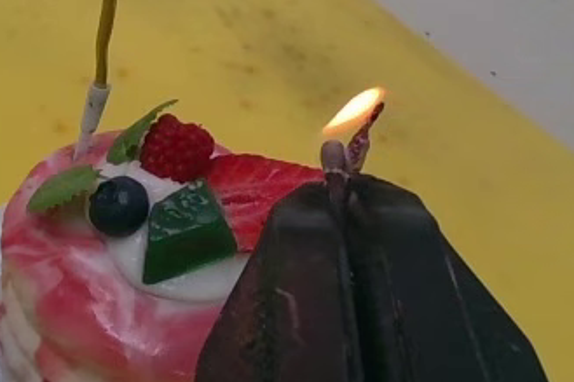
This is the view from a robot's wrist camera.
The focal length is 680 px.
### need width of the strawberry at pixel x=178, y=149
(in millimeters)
17 millimeters

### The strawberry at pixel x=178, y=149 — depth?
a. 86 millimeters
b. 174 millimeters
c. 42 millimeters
b.

